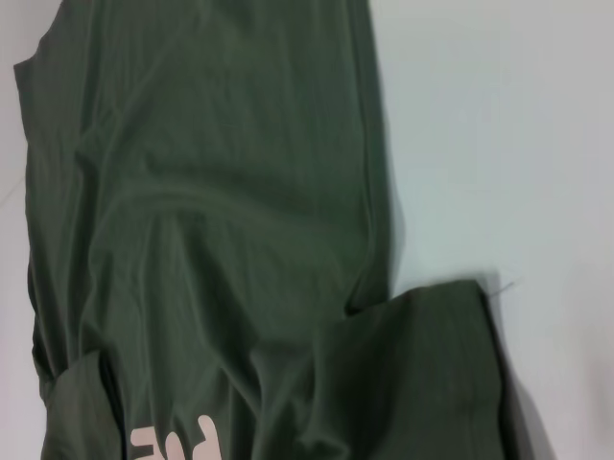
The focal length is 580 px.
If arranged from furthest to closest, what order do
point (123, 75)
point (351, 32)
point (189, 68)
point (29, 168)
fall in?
point (29, 168) > point (123, 75) > point (189, 68) > point (351, 32)

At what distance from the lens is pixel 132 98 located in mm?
472

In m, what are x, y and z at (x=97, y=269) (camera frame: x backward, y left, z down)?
(-0.489, 0.180, 0.032)

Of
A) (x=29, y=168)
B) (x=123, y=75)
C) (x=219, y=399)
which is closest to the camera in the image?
(x=219, y=399)

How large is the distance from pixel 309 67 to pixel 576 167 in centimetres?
15.6

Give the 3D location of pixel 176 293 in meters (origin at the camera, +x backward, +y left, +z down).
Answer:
(-0.394, 0.092, 0.042)

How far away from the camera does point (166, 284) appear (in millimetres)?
405

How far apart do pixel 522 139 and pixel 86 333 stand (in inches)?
15.72

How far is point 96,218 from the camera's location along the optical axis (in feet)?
1.65

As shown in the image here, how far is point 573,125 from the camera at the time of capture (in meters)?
0.21

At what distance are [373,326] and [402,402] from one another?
0.113ft

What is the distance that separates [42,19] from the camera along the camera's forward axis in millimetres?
690

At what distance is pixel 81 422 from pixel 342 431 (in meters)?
0.29

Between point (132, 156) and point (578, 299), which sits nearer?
point (578, 299)

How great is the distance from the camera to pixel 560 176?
209mm

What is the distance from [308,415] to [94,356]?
26.8 cm

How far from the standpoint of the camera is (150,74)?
452 mm

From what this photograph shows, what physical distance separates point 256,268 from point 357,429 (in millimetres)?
115

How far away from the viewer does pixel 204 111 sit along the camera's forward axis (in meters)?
0.39

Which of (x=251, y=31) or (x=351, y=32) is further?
(x=251, y=31)

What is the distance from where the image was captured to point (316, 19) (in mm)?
309

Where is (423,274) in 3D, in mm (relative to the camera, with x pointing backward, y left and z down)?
(-249, -48, 18)

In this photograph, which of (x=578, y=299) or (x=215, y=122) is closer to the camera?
(x=578, y=299)
